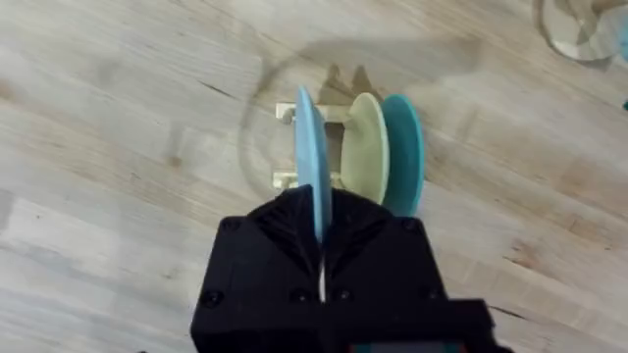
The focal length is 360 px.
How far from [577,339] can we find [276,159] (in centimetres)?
41.9

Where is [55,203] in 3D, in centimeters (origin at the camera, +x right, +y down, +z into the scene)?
(-27.0, 3.3, 36.7)

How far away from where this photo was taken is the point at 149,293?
1.297 ft

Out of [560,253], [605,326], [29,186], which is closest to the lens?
[29,186]

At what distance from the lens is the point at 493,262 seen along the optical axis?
1.315 feet

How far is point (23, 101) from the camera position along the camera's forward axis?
34.2 centimetres

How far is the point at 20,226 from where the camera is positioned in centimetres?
37.2

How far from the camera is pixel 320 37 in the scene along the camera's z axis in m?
0.34

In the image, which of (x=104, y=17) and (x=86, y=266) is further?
(x=86, y=266)

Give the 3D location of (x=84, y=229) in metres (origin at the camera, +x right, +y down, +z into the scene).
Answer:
(-0.244, 0.061, 0.375)

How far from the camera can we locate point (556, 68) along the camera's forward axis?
0.35 m

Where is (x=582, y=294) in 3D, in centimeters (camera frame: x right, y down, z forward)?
(30.6, 14.3, 41.5)

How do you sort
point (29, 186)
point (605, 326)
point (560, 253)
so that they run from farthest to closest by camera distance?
point (605, 326)
point (560, 253)
point (29, 186)

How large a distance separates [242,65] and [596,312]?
48.6 cm

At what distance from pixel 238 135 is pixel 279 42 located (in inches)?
3.85

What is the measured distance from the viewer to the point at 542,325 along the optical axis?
42.3 cm

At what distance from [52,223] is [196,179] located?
159 mm

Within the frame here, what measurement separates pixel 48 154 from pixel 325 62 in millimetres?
288

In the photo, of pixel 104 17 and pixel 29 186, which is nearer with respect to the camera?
pixel 104 17

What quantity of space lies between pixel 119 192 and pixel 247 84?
17.3 cm

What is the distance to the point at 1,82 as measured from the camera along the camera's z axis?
338 mm

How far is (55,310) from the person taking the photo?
0.40 m

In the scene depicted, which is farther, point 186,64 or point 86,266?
point 86,266
